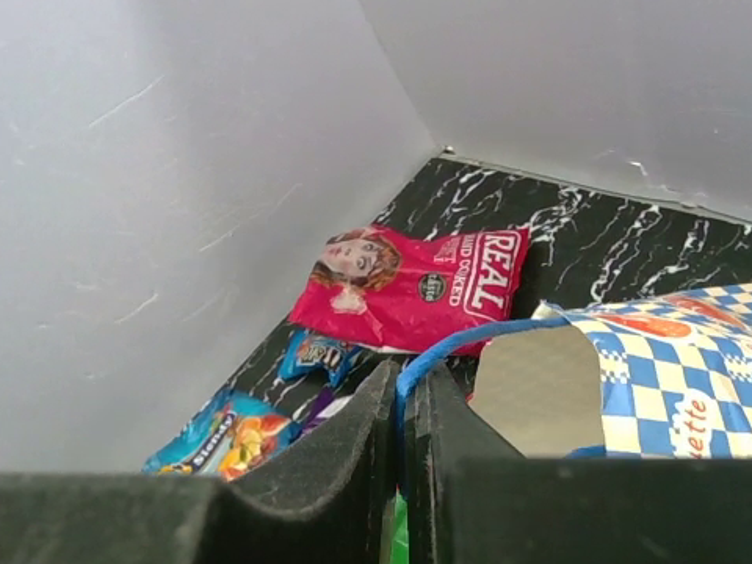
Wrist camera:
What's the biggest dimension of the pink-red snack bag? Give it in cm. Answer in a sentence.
That's around 22 centimeters.

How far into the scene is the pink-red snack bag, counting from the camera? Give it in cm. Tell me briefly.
Maybe 67 centimeters.

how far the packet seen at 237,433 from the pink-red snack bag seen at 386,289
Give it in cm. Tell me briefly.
23 centimeters

